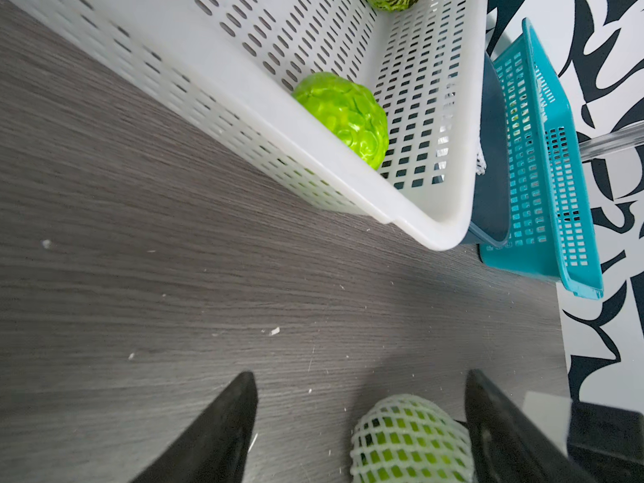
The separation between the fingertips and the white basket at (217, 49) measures 4.1 in.
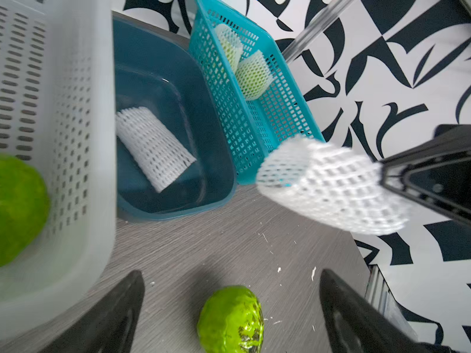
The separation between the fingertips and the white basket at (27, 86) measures 10.8 in.
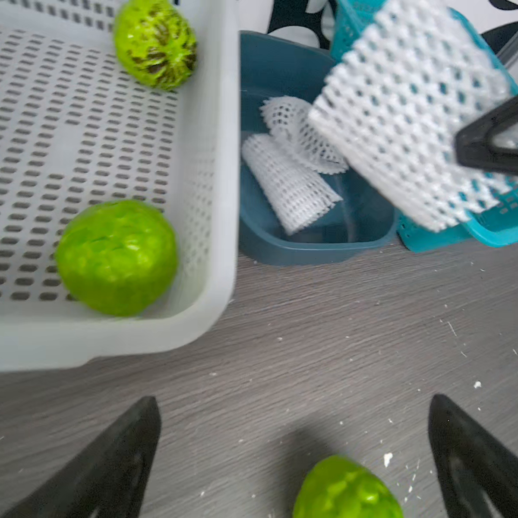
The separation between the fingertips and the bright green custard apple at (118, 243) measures 5.4 in.
